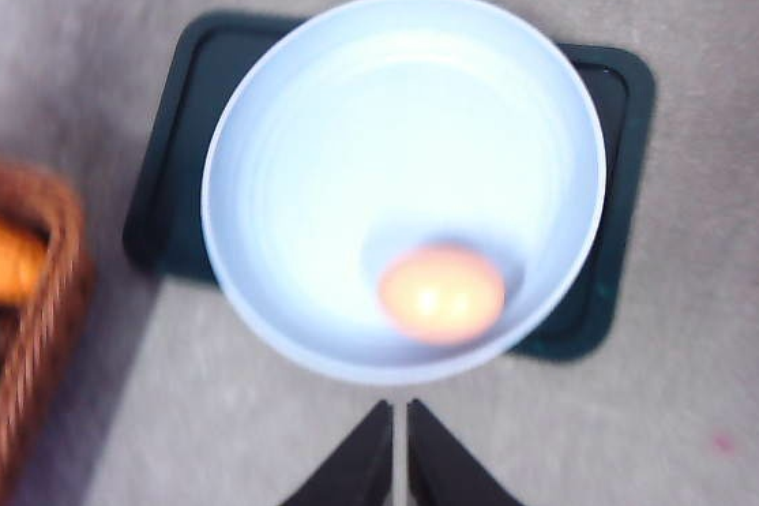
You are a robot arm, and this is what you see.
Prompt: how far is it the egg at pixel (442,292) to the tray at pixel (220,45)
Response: 8.3 in

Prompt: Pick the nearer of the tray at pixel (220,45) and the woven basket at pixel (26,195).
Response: The woven basket

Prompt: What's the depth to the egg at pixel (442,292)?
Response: 10.7 in

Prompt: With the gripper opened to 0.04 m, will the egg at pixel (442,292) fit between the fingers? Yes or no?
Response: No

